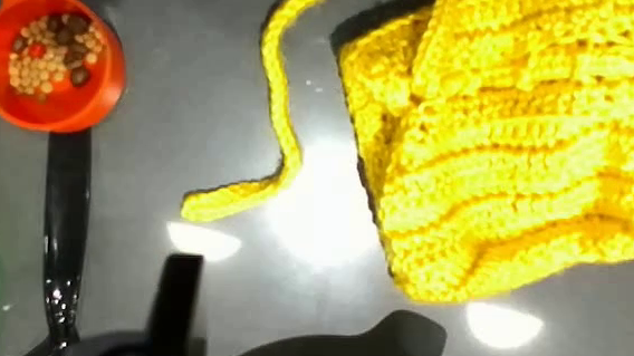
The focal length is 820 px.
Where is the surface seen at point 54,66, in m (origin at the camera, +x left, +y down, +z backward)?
(0.128, -0.054, -0.396)

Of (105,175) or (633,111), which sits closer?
(633,111)

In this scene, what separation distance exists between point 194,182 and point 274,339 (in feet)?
0.32

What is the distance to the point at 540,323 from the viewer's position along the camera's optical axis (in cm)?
45.7

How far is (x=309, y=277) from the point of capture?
0.44 m

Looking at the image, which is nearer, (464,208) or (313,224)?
(464,208)

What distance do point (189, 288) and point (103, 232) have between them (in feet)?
0.99

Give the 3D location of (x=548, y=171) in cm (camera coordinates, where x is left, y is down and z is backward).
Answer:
(-10.6, -0.3, -38.0)

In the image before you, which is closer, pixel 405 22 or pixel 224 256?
pixel 405 22

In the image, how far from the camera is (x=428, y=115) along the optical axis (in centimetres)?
37.8

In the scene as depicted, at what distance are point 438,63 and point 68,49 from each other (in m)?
0.18

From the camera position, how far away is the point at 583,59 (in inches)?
14.40

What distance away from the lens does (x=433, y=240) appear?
382mm

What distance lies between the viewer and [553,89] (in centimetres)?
37.7

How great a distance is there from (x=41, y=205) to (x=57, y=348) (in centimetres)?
8.0

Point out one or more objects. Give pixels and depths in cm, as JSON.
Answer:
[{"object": "yellow cloth", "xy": [536, 137], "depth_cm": 38.2}, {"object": "black spoon", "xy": [67, 237], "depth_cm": 42.4}]

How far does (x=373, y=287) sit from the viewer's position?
17.47 inches

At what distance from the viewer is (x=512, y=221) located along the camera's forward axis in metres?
0.39
